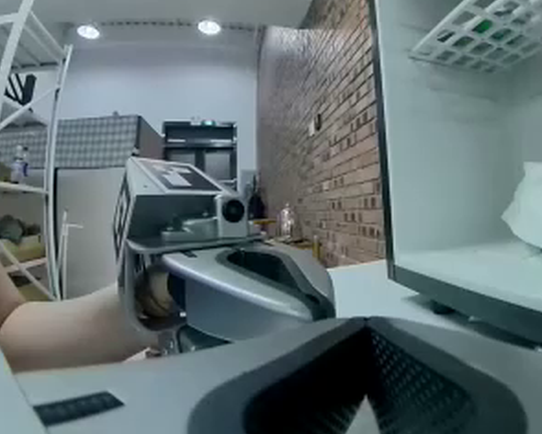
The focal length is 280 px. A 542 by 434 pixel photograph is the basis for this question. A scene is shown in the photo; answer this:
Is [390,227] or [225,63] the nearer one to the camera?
[390,227]

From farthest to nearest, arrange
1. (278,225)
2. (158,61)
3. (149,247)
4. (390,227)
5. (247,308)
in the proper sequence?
(158,61) → (278,225) → (390,227) → (149,247) → (247,308)

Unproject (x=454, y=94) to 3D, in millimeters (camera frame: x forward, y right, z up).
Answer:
(274, 227, 156)

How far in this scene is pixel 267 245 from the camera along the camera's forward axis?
0.672 feet

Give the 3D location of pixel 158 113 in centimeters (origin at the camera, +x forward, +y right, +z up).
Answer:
(483.9, -205.7, 174.9)

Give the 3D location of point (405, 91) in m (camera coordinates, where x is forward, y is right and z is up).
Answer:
(0.274, 0.151, 0.148)

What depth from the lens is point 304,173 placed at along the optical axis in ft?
6.94

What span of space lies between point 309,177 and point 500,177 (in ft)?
5.61

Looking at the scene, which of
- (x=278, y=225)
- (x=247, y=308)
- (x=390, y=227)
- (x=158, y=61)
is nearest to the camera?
(x=247, y=308)

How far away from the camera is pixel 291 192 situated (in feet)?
8.47

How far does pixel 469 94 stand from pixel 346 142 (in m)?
1.03

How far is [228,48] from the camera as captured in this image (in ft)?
14.82

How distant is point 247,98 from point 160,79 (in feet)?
5.14

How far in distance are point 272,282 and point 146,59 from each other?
5.60m

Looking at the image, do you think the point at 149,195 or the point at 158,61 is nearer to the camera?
the point at 149,195

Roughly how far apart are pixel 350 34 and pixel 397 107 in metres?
1.17

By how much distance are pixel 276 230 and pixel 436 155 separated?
153.9 cm

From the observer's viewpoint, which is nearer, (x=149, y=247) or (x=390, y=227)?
(x=149, y=247)

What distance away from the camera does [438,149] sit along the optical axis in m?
0.28

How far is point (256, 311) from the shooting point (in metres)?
0.13

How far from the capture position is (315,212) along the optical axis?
1888 mm

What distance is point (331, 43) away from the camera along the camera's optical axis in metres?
1.37

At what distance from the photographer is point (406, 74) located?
27.4cm
